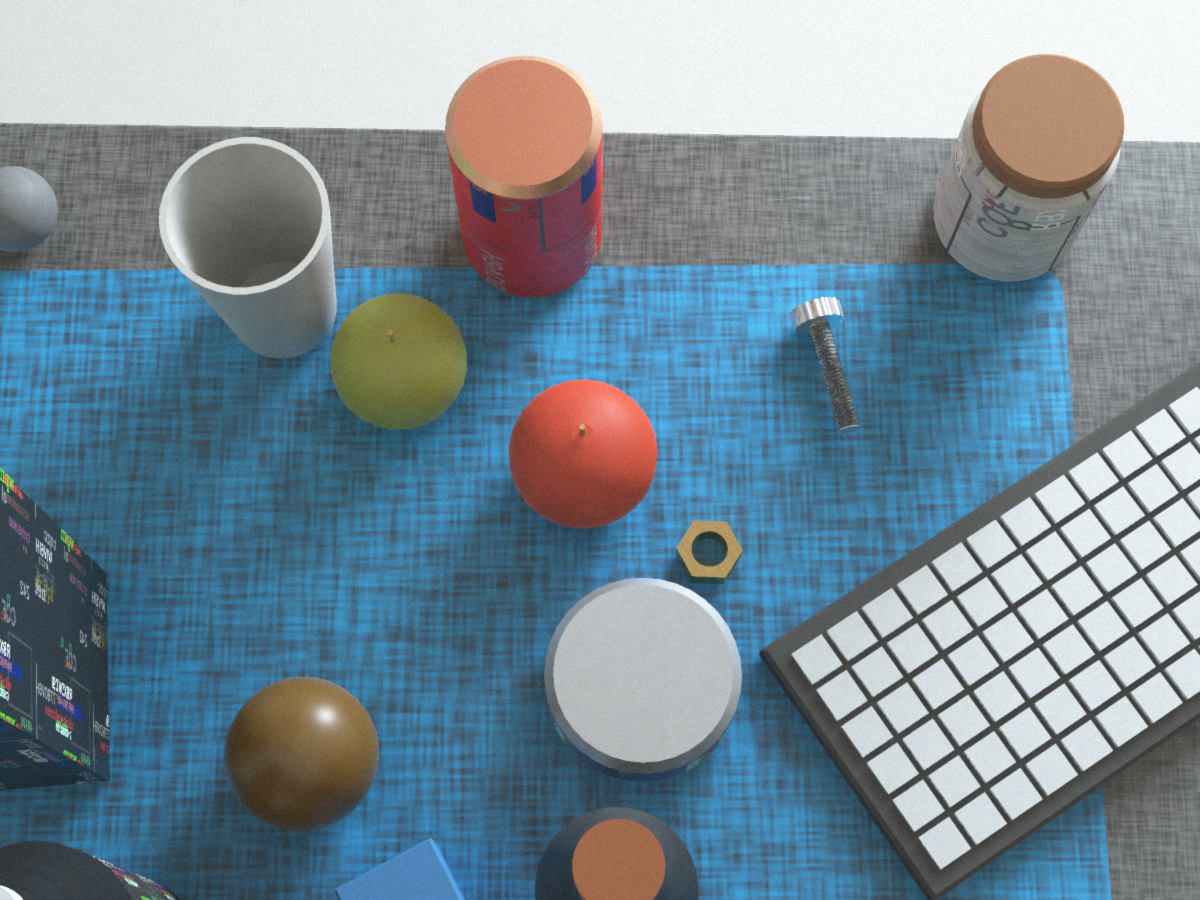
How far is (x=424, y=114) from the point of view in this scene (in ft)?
6.568

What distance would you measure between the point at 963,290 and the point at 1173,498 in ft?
0.450

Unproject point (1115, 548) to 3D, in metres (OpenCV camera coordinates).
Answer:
(0.229, 0.044, 0.906)

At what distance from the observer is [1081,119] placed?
2.845ft

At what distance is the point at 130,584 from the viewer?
919 mm

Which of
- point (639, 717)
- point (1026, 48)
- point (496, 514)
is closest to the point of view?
point (639, 717)

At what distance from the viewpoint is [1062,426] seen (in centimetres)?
94.1

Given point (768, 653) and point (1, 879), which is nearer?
point (1, 879)

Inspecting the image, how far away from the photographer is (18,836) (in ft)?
2.909

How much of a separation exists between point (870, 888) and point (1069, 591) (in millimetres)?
157

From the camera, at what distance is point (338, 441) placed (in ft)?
3.080

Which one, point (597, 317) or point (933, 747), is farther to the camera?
point (597, 317)

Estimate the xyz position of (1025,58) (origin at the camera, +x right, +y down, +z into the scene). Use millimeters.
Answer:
(183, -168, 876)

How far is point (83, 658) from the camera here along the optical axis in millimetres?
863

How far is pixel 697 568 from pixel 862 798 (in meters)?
0.123

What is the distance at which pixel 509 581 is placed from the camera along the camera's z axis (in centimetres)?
92.0

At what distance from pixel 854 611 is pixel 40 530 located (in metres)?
0.349
